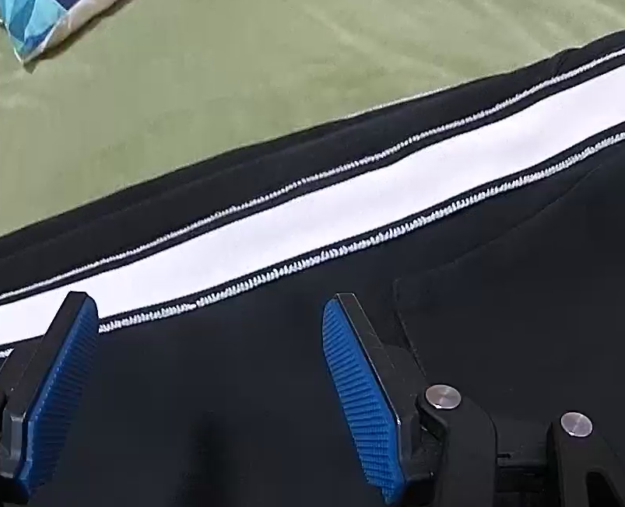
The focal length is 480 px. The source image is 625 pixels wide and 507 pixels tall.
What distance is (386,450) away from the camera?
80 millimetres

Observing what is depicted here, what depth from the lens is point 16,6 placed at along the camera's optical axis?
463mm

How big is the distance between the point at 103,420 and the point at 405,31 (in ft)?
1.053

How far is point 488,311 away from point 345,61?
23.0 centimetres

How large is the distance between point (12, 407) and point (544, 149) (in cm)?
21.6

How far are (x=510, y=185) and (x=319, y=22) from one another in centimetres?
24.6

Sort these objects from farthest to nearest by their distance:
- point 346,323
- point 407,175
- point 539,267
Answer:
point 407,175 > point 539,267 > point 346,323

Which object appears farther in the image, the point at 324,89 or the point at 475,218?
the point at 324,89

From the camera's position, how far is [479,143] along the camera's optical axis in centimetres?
21.3

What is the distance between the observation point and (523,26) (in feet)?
0.987

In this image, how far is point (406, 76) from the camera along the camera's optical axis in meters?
0.298

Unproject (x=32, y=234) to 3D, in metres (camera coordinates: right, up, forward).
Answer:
(-0.171, 0.008, 0.260)

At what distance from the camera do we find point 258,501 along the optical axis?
5.83 inches

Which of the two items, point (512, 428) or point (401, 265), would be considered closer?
point (512, 428)

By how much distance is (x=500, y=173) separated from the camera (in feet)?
0.661

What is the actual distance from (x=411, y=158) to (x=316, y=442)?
0.433 feet

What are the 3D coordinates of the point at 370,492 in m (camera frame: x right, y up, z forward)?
(0.022, -0.077, 0.141)

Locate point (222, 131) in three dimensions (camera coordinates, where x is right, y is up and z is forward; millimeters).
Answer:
(-59, 81, 308)

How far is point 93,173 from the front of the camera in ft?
1.026

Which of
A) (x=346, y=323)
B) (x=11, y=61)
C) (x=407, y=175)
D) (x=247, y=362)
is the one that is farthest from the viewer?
(x=11, y=61)

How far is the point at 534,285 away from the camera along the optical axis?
0.159m

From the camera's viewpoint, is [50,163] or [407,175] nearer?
[407,175]
